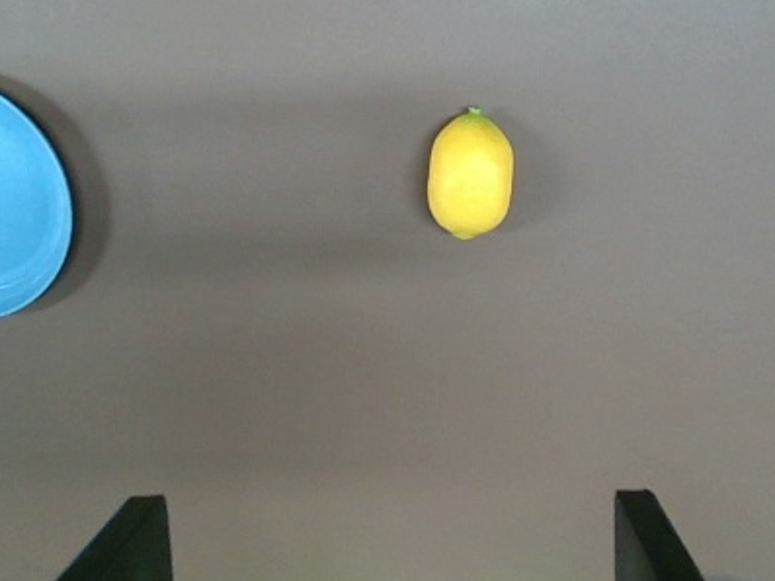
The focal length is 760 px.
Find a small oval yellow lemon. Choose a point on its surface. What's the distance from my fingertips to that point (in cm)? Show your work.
Where the fingertips would meet: at (394, 502), depth ≈ 16.4 cm
Small oval yellow lemon: at (471, 154), depth ≈ 51.2 cm
Forward = object depth - fingertip depth = 51.2 - 16.4 = 34.8 cm
Right of the fingertips ≈ 2.9 cm
Down from the fingertips ≈ -10.9 cm
Distance = √(forward² + right² + down²) = √(34.8² + 2.9² + (-10.9)²) = 36.6 cm
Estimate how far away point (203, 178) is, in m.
0.586
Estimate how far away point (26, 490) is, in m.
0.678
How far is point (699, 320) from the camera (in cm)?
60.0
